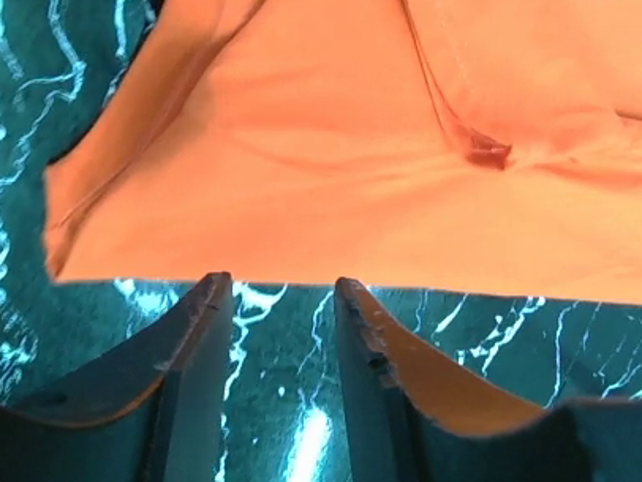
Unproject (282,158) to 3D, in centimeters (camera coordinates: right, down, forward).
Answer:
(-1.4, -3.0, 22.7)

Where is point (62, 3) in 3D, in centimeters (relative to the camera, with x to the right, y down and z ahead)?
(-8.5, -7.8, 19.4)

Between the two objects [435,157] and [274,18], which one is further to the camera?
[435,157]

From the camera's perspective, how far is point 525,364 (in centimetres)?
35.4

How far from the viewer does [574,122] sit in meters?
0.274

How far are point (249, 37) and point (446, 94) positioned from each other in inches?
3.36

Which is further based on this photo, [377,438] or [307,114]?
[307,114]

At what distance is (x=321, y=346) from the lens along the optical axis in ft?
0.966

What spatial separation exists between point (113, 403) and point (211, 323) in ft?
0.153

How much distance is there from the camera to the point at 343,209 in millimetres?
253

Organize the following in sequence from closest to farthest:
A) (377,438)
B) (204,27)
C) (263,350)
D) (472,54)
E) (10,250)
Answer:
(377,438), (204,27), (10,250), (472,54), (263,350)

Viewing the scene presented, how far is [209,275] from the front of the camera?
14.3 centimetres

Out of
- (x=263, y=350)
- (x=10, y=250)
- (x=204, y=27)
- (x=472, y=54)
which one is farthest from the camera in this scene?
(x=263, y=350)

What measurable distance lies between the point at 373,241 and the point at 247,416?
106 mm

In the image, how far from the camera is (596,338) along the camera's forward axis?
14.49 inches

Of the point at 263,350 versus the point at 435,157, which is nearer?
the point at 435,157

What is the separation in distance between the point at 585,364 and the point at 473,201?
0.521 ft

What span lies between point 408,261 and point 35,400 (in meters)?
0.215

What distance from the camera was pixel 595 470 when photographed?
0.117ft

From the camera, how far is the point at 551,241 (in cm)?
31.0

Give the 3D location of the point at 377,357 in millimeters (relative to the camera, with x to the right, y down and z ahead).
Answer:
(9, 18, 98)

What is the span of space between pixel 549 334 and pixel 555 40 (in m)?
0.166

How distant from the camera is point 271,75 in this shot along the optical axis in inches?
8.30
